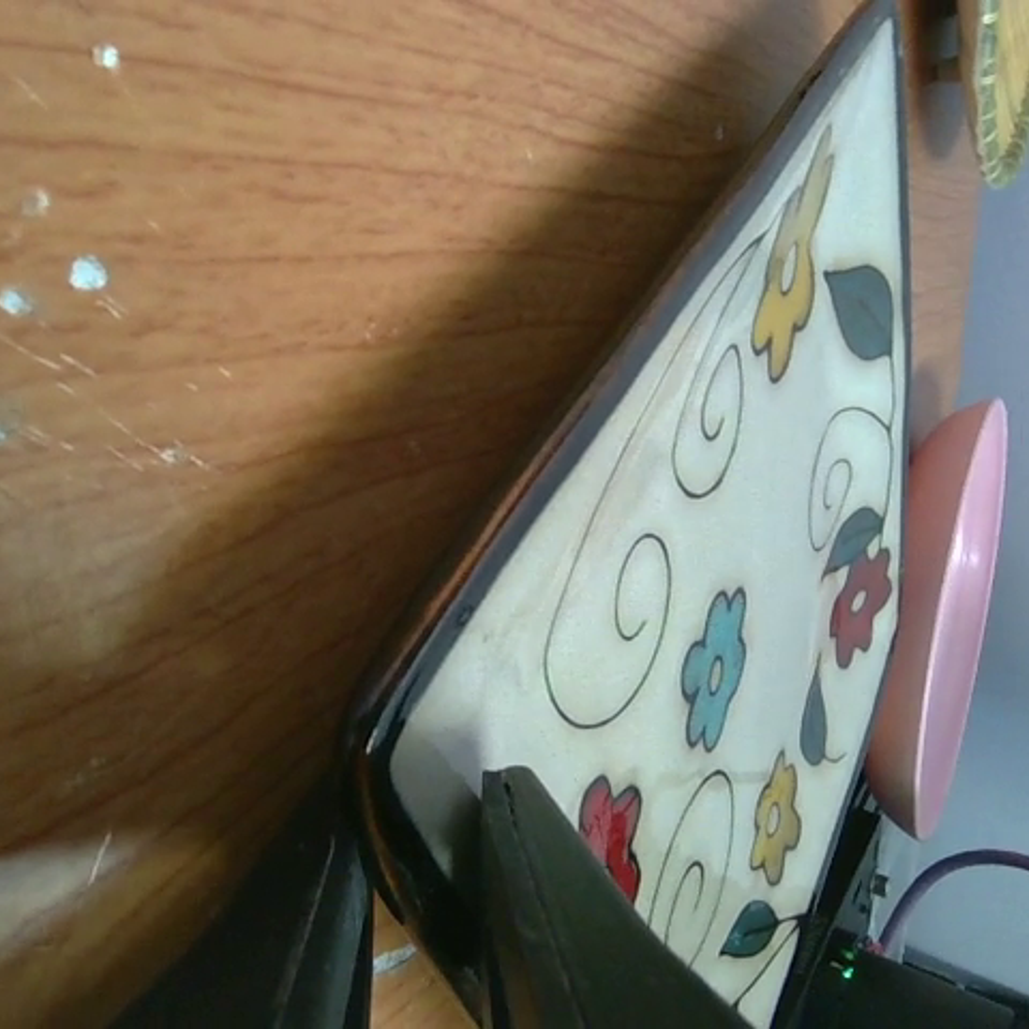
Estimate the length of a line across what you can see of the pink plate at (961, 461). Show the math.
Actual size ≈ 17.7 cm
Edge pixels: (904, 831), (969, 409)
Apparent size = √((969 - 904)² + (831 - 409)²) = 427 px
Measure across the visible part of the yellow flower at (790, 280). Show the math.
Actual size ≈ 4.7 cm
Edge pixels: (769, 371), (826, 126)
Apparent size = √((826 - 769)² + (371 - 126)²) = 252 px
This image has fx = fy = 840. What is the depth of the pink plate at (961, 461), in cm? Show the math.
Distance from the camera = focal length × actual size / apparent size = 840 × 17.7 / 427 = 34.8 cm
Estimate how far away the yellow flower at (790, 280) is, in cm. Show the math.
Distance from the camera = focal length × actual size / apparent size = 840 × 4.7 / 252 = 15.7 cm
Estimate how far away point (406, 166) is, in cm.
9.5
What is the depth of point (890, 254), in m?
0.21
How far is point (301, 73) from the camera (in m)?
0.08
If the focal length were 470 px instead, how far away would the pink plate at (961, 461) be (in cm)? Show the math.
Distance from the camera = focal length × actual size / apparent size = 470 × 17.7 / 427 = 19.5 cm
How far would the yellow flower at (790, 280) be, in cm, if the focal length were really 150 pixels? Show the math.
Distance from the camera = focal length × actual size / apparent size = 150 × 4.7 / 252 = 2.8 cm
